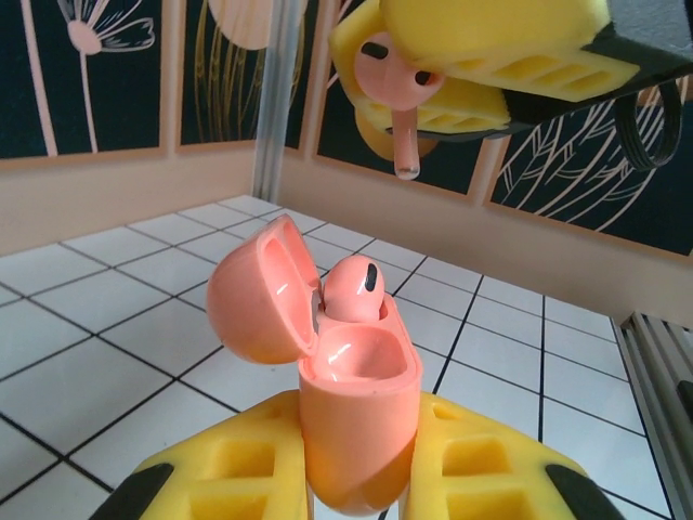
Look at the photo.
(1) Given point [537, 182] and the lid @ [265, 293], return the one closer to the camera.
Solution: The lid @ [265, 293] is closest.
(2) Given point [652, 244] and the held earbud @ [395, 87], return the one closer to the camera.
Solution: The held earbud @ [395, 87] is closest.
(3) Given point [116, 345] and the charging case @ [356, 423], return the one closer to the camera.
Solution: The charging case @ [356, 423] is closest.
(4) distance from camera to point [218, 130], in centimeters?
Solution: Approximately 75.9 cm.
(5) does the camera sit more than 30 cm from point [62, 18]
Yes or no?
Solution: Yes.
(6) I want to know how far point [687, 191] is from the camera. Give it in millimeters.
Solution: 634 mm, roughly.
